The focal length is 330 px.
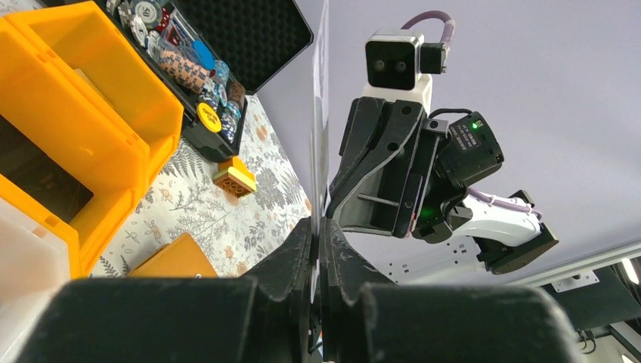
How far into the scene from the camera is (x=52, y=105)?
0.911ft

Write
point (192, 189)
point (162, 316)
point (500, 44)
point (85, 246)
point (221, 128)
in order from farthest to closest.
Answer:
point (500, 44), point (221, 128), point (192, 189), point (85, 246), point (162, 316)

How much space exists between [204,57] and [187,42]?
0.109 ft

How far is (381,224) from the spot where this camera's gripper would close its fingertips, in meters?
0.106

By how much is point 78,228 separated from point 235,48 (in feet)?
1.617

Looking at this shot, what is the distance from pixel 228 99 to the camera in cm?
60.2

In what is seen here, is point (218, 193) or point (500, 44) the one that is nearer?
point (218, 193)

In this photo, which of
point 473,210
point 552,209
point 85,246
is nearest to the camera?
point 85,246

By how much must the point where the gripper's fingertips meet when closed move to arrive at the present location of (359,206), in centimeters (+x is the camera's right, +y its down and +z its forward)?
(2.8, -0.4, 7.3)

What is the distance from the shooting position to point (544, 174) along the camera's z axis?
812mm

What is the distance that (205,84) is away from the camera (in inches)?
21.13

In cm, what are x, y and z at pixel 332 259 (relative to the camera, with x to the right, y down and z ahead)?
(0.3, 2.1, 9.3)

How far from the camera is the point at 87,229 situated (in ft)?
0.914

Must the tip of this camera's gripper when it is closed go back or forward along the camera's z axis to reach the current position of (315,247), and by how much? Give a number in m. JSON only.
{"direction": "back", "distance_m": 0.040}

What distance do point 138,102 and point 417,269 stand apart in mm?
516

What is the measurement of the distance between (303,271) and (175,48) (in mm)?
515

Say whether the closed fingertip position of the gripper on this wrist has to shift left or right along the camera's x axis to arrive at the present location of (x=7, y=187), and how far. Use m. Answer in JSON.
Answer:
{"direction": "left", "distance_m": 0.192}

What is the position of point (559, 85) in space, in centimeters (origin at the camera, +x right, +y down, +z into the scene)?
(56.4, -23.5, 76.3)

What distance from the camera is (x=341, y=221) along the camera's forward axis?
0.658 ft

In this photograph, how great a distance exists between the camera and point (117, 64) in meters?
0.374

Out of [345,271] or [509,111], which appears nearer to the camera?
[345,271]

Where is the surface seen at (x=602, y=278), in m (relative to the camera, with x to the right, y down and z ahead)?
(0.740, 0.248, 0.849)

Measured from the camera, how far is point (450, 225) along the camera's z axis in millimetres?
371

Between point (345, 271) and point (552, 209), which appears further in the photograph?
point (552, 209)

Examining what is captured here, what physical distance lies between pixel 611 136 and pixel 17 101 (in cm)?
106.3

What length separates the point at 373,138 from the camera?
24.2 cm

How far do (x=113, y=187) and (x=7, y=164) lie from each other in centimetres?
8.0
